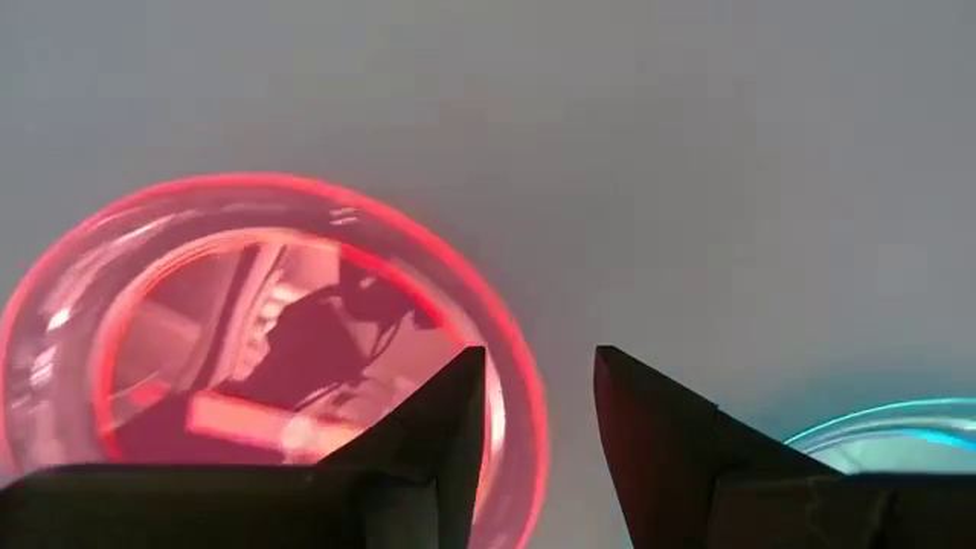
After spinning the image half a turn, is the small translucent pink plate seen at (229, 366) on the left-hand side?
no

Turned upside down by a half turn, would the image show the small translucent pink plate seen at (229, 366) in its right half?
yes

